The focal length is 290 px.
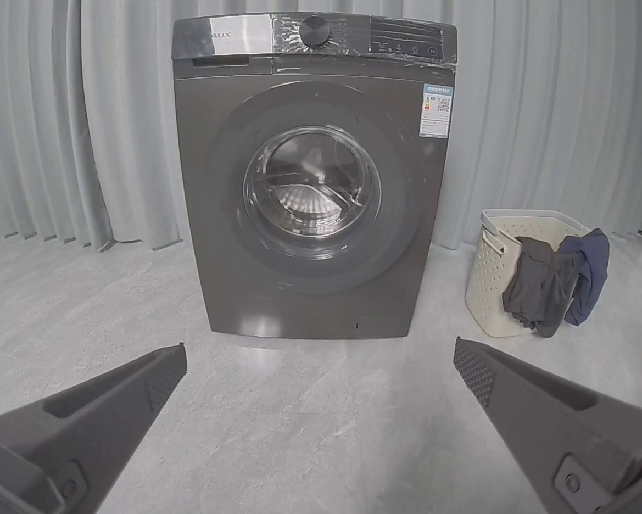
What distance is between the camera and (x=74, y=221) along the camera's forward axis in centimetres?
110.2

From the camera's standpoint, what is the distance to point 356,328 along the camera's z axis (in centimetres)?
82.2

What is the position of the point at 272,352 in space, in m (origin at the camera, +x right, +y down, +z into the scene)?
(-0.137, 0.277, 0.818)

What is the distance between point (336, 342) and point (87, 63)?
143.7 cm

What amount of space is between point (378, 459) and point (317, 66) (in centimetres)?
81.9

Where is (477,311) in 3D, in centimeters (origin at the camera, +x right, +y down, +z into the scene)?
(52.4, 19.8, 90.8)

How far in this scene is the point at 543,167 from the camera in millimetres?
1179

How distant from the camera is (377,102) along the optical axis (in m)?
0.506

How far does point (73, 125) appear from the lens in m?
0.867

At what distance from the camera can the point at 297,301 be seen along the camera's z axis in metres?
0.764

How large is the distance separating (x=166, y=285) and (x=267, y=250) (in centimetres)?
60.0

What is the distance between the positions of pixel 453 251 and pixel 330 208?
0.935 m

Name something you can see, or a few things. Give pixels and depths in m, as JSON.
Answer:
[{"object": "cream laundry basket", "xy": [506, 245], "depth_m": 0.725}, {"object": "grey front-loading washing machine", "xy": [314, 174], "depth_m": 0.600}]

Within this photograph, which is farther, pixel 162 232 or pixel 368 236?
pixel 162 232

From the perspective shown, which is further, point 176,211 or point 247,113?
point 176,211

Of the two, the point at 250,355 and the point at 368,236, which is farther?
the point at 250,355

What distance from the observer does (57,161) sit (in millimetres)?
1003

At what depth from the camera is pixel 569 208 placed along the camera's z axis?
4.229 feet
